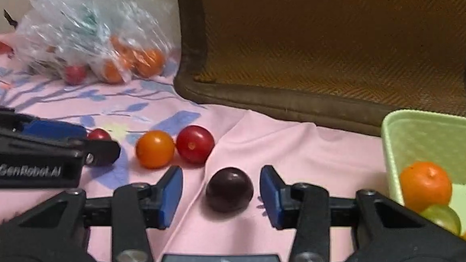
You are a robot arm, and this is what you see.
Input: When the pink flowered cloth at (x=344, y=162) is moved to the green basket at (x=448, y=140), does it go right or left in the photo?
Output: right
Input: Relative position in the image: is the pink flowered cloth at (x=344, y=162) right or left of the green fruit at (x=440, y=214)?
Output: left
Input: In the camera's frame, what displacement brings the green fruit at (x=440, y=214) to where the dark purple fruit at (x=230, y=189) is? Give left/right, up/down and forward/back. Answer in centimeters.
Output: left by 11, up by 1, forward by 6
